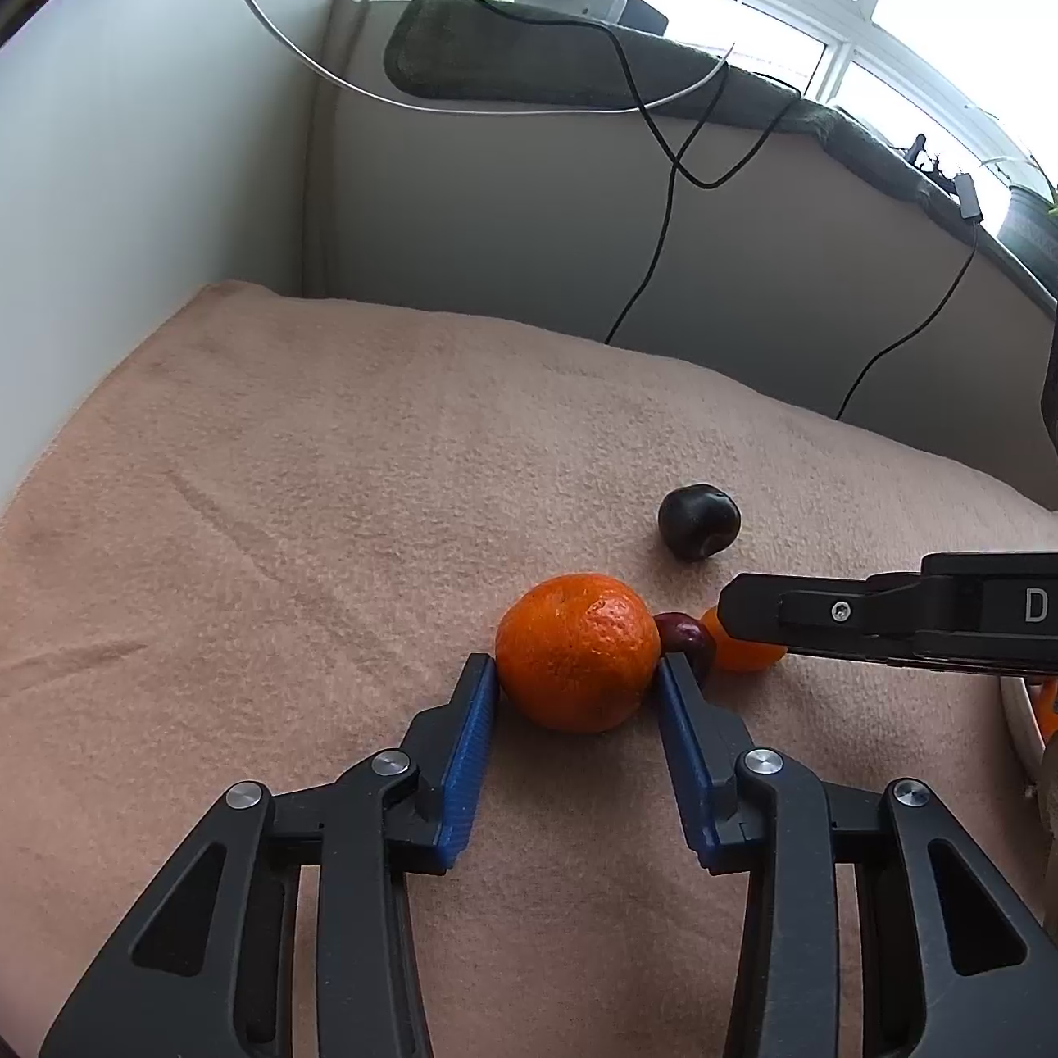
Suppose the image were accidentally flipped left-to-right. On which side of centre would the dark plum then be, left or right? left
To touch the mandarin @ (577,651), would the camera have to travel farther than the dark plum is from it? no
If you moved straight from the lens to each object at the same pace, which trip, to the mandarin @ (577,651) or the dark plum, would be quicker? the mandarin
